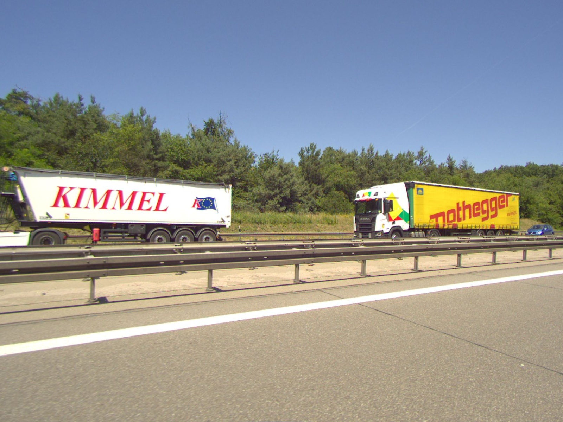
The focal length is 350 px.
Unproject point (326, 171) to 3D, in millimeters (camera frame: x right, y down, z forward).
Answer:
(7753, -6672, 60315)

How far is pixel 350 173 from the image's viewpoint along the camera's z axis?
6425cm

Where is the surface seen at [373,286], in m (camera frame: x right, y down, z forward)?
(1.89, 1.49, 7.15)

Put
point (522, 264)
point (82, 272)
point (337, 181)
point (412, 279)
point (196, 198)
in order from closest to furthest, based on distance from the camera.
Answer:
1. point (82, 272)
2. point (412, 279)
3. point (522, 264)
4. point (196, 198)
5. point (337, 181)

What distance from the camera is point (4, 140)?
2977cm

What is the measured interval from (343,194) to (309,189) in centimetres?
661

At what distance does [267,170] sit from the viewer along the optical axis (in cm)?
4095

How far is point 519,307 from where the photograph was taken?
19.0ft

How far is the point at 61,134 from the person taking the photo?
39757 mm

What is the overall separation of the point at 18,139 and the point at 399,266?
39430mm

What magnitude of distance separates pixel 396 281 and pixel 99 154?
3461 centimetres

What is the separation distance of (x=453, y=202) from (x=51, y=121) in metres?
40.9

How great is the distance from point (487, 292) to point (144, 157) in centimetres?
3961

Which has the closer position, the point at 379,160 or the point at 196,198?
the point at 196,198

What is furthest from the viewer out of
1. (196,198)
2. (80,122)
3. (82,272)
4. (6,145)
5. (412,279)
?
(80,122)

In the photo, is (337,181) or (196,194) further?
(337,181)

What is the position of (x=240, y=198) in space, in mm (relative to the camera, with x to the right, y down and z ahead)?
(-2507, -750, 20950)

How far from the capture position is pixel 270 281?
7.35 meters

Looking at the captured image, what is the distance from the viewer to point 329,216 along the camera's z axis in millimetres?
36486

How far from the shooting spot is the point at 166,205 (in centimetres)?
1862

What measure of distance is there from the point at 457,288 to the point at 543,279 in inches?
113

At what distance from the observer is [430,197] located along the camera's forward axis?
2342cm

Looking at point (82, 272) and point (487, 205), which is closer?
point (82, 272)
